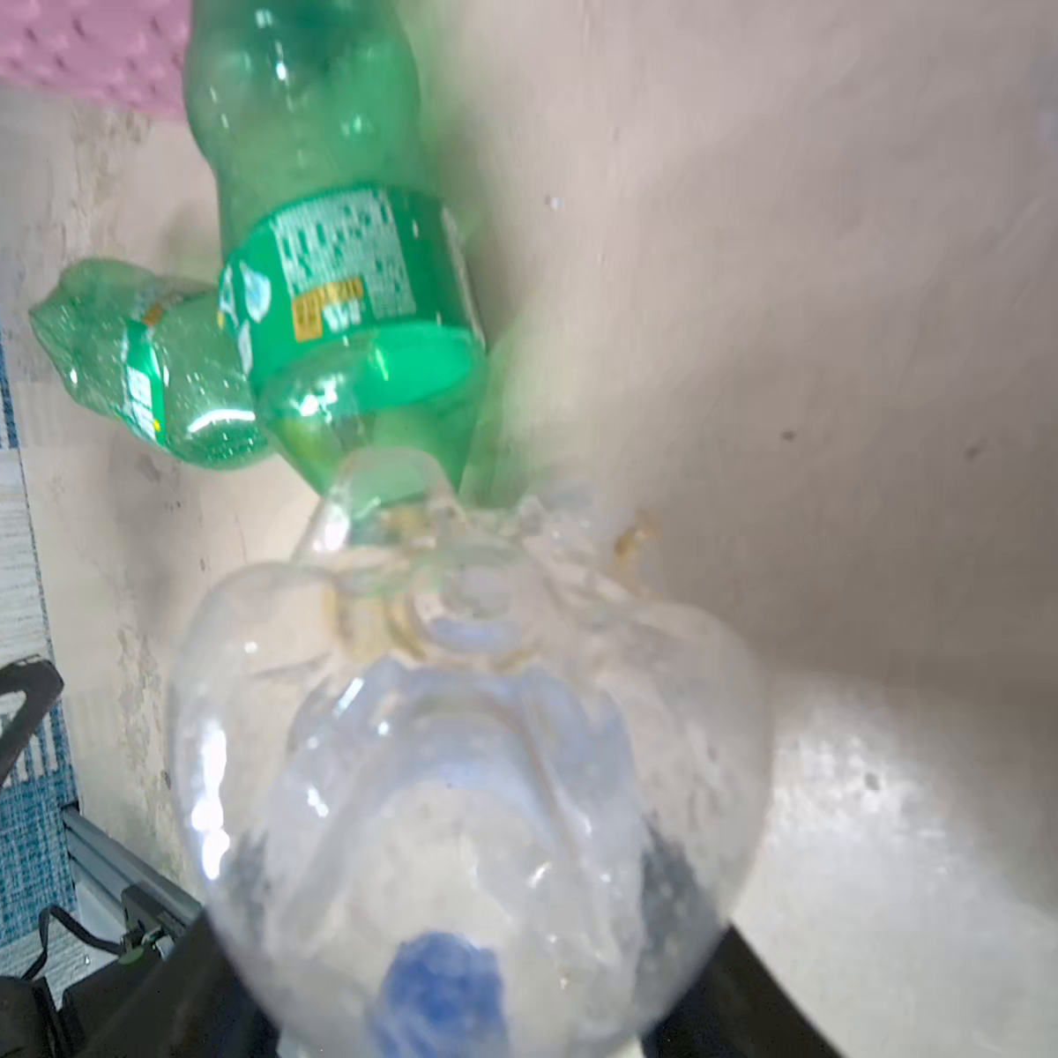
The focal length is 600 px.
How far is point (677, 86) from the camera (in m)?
0.126
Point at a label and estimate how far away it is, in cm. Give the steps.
Location: (351, 262)
Edge pixels: (314, 197), (354, 333)
Span in pixels = √((354 - 314)² + (333 - 197)²) = 142 px
Actual span ≈ 3.0 cm
Distance = focal length × actual span / span in pixels = 600 × 3.0 / 142 = 12.7 cm
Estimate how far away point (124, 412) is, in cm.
22.0
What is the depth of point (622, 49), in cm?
13.3
